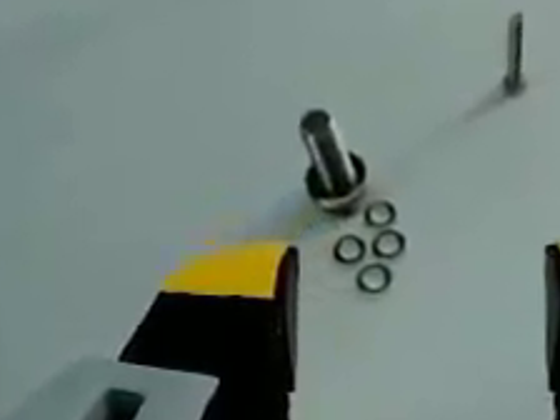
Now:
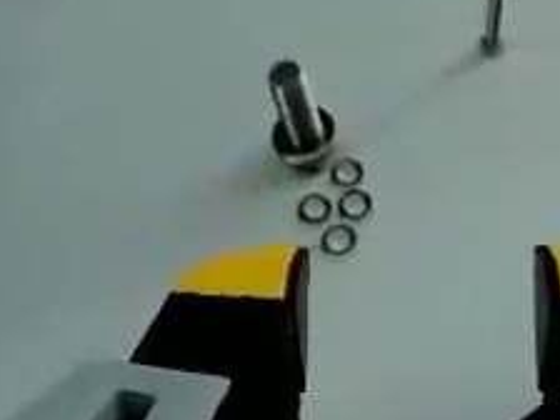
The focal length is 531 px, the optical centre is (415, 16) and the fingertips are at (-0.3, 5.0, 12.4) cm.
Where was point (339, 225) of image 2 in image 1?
[375, 264]
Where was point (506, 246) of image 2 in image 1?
[525, 267]
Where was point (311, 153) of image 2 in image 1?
[344, 197]
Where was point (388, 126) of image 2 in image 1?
[415, 167]
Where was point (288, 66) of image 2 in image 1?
[319, 114]
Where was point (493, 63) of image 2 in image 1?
[516, 102]
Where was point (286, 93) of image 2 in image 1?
[317, 140]
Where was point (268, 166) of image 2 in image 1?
[304, 211]
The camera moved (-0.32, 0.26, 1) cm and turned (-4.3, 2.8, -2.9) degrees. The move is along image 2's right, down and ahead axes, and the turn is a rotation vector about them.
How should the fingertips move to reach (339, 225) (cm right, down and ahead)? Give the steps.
Same point in image 1: (375, 264)
Lens distortion: too large to triangulate
Estimated depth ~ 25.6 cm
Right of the camera ~ -3.9 cm
Down from the camera ~ 10.7 cm
Offset = (right, down, depth) - fingertips = (-3.9, 10.7, 25.6) - (-0.3, 5.0, 12.4) = (-3.6, 5.7, 13.2) cm
Between the fingers? no
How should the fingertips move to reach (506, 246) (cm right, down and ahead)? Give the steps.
Same point in image 1: (525, 267)
Lens distortion: too large to triangulate
Estimated depth ~ 24.6 cm
Right of the camera ~ 4.6 cm
Down from the camera ~ 11.5 cm
Offset = (right, down, depth) - fingertips = (4.6, 11.5, 24.6) - (-0.3, 5.0, 12.4) = (4.9, 6.5, 12.2) cm
Between the fingers? no
